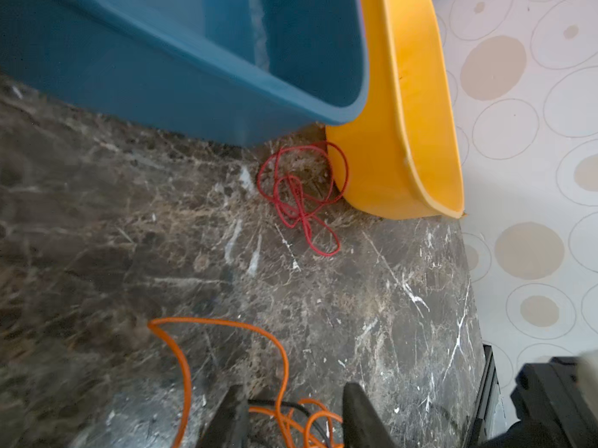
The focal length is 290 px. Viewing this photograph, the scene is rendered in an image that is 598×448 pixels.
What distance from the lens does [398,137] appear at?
7.13 inches

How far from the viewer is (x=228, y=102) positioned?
100 mm

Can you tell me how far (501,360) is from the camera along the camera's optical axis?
60.8 cm

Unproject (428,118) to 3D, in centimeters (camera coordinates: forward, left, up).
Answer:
(32.3, -14.1, 10.7)

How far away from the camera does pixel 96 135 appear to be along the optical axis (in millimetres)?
110

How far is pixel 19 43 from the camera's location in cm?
7.4

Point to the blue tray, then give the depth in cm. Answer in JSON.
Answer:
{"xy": [198, 46], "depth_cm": 7.0}

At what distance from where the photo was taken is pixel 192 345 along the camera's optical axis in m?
0.124

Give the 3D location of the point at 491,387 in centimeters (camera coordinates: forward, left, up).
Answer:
(55.0, -37.1, -29.5)

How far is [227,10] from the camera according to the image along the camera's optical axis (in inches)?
6.67

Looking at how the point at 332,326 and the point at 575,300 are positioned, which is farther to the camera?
the point at 575,300

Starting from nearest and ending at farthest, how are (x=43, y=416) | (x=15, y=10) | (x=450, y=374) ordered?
(x=15, y=10), (x=43, y=416), (x=450, y=374)

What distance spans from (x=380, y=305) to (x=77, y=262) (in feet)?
0.756

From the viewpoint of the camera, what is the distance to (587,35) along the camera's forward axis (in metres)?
0.492

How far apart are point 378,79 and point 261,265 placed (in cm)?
13.5

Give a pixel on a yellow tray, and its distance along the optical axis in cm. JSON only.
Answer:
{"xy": [420, 113], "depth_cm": 32.8}

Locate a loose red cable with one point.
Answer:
[300,197]

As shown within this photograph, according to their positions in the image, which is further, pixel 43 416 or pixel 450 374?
pixel 450 374

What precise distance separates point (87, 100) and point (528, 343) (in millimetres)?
764

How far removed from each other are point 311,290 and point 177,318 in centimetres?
9.4
